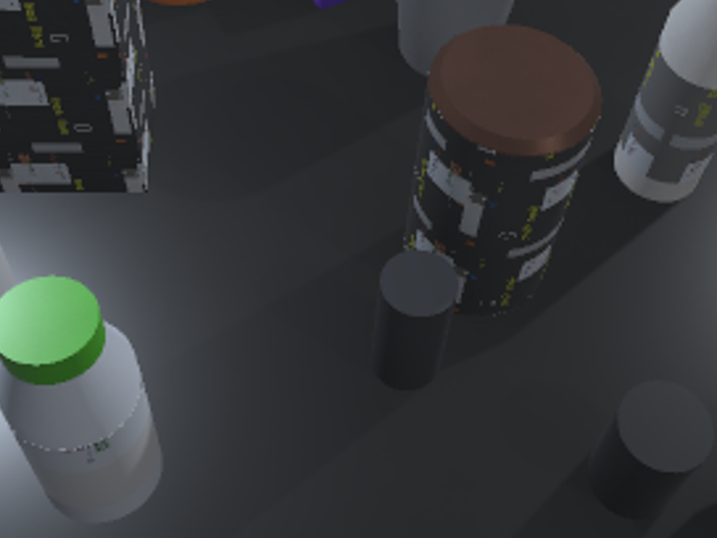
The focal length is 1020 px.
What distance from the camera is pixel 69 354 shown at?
0.313 m

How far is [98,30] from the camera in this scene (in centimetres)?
40.0

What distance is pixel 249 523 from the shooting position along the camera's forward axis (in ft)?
1.324

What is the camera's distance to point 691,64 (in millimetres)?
422

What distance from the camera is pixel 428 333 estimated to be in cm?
39.6

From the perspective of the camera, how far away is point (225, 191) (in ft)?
1.603

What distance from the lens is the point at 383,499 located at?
410mm

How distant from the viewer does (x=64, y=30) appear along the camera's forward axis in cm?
40.0
